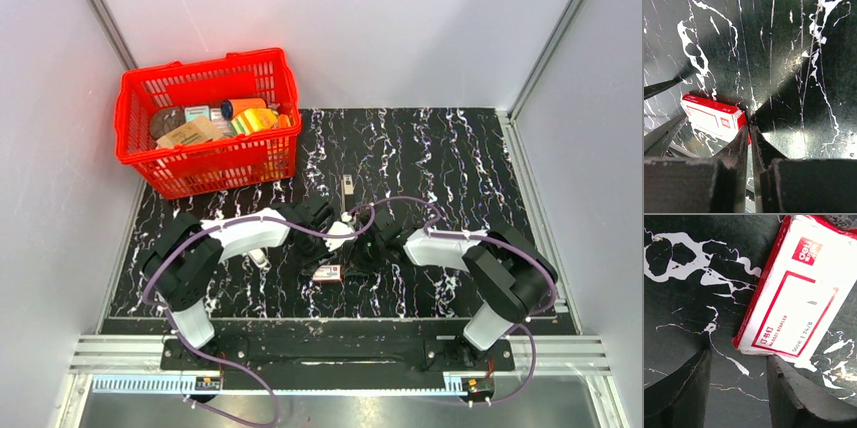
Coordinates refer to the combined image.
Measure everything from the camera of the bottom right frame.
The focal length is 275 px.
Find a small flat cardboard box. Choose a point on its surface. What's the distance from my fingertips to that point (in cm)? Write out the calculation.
Where the fingertips would meet: at (738, 355), depth: about 14.9 cm
Small flat cardboard box: at (804, 289), depth: about 12.2 cm
Forward = object depth - fingertip depth = 12.2 - 14.9 = -2.7 cm
Right of the fingertips: about 3.0 cm
Down from the fingertips: about -3.3 cm
Distance = sqrt(forward^2 + right^2 + down^2) = sqrt((-2.7)^2 + 3.0^2 + (-3.3)^2) = 5.2 cm
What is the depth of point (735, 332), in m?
0.145
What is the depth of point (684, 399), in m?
0.082
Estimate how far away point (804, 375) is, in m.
0.164
